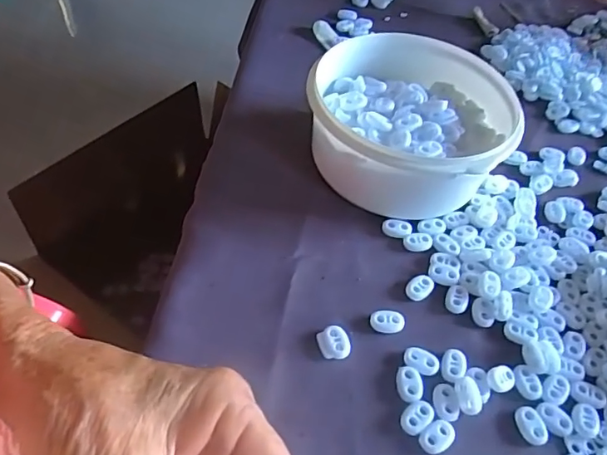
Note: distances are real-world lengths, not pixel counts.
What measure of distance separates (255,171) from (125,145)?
378 millimetres

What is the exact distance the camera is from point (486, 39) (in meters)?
0.583

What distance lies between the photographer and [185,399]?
0.621ft

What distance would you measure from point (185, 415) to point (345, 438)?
0.142 m

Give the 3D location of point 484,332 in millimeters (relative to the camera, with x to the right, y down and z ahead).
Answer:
(123, 71, 354)

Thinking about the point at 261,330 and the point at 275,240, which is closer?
the point at 261,330

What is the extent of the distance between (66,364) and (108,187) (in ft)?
1.937

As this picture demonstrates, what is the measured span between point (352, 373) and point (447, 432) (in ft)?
0.212

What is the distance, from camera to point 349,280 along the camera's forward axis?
373 millimetres

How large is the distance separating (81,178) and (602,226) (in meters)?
0.622

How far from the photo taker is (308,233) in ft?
1.297

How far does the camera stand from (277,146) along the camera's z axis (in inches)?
17.62

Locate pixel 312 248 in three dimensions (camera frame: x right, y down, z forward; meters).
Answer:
(0.006, 0.016, 0.387)

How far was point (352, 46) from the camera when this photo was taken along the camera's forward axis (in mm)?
432

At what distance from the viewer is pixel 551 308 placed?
36.4 cm

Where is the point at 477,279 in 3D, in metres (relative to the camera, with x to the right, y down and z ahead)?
(0.124, 0.037, 0.373)

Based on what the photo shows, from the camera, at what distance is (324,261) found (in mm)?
381

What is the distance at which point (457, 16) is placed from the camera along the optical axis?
63.7cm

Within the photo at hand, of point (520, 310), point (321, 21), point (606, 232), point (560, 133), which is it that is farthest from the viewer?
point (321, 21)

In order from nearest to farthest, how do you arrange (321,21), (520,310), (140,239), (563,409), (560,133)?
1. (563,409)
2. (520,310)
3. (560,133)
4. (321,21)
5. (140,239)

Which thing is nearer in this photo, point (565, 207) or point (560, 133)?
point (565, 207)

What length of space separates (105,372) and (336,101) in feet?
0.961

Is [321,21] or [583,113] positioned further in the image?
[321,21]
